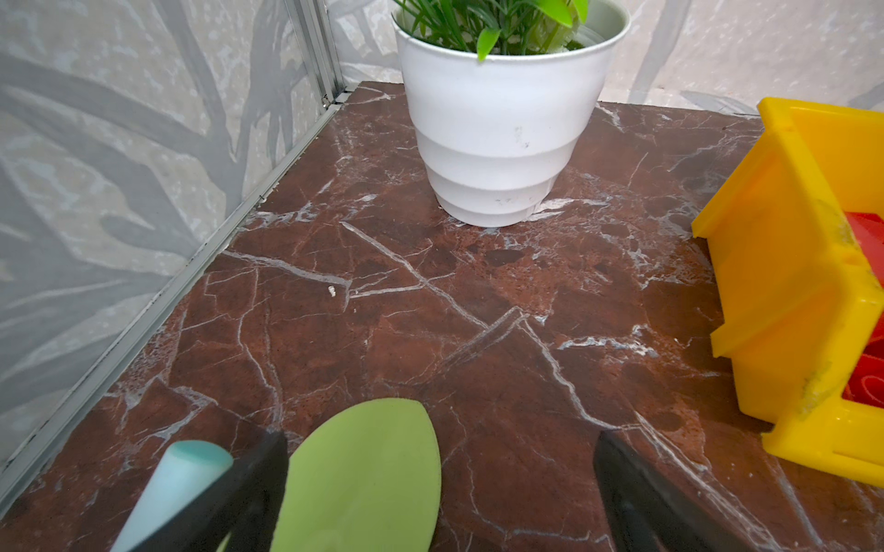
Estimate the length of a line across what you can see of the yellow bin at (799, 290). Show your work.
Actual size ≈ 18.2 cm
Edges: (788, 100), (788, 459)
Size in the image = 459 - 100 = 359 px
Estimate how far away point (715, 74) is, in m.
0.329
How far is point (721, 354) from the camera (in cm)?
16.8
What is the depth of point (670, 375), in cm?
17.1
